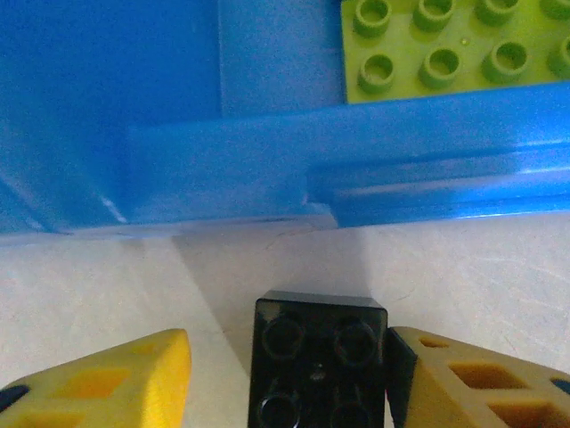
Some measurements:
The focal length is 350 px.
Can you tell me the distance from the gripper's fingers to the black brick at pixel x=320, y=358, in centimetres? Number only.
1.6
